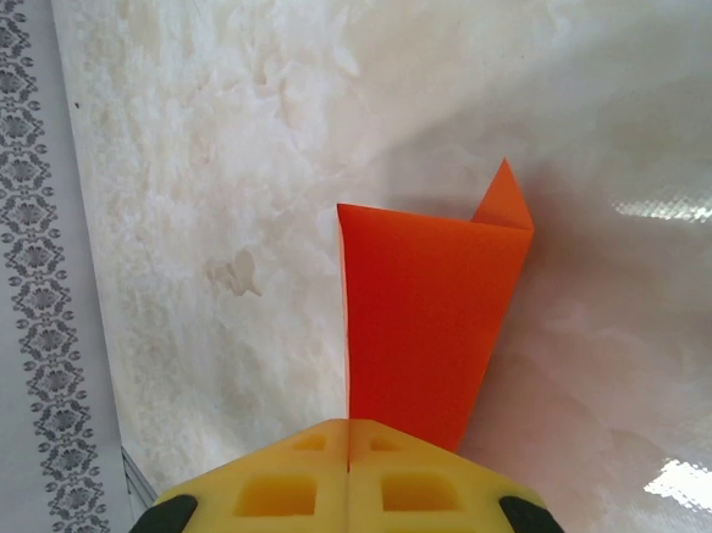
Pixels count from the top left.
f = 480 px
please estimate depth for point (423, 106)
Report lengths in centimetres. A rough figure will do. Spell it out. fifteen centimetres
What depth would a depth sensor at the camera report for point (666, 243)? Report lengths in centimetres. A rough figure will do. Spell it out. eleven centimetres
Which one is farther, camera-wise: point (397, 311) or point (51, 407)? point (51, 407)
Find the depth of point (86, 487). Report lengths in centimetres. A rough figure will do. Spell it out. sixty-eight centimetres
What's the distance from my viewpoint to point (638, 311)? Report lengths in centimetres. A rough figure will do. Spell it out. eleven centimetres
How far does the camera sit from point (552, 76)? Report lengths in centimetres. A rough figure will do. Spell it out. twelve centimetres
